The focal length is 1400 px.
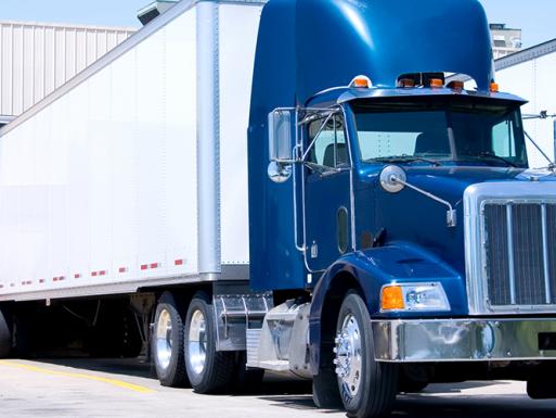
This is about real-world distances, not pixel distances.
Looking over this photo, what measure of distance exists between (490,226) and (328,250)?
2313 millimetres

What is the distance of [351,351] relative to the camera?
1123cm

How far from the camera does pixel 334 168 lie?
41.1 ft

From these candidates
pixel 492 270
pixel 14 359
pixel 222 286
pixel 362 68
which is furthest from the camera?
pixel 14 359

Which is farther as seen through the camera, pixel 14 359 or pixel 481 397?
pixel 14 359

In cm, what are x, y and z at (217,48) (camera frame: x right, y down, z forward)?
(-65, -172, 1506)

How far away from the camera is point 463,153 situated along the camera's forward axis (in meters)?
12.1

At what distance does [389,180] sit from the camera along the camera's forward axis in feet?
36.3

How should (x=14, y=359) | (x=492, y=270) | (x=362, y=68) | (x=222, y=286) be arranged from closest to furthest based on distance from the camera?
(x=492, y=270)
(x=362, y=68)
(x=222, y=286)
(x=14, y=359)

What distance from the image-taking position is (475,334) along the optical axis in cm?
1039

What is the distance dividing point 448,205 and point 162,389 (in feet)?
20.4

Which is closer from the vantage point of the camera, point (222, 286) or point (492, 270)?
point (492, 270)

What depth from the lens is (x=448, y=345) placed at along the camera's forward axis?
10.4m

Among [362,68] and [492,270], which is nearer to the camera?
[492,270]

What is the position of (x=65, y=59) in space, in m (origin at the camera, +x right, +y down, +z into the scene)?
(-5.41, -3.81, 35.72)

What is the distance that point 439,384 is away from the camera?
55.9 ft

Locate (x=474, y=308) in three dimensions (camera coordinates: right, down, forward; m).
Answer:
(1.48, 0.75, 10.55)

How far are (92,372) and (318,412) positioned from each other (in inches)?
356

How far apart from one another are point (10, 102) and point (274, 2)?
21.8m

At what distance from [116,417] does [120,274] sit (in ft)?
20.4

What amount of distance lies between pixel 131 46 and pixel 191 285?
3.59 m

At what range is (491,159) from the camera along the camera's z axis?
1223cm

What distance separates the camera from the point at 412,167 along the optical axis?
11796 mm
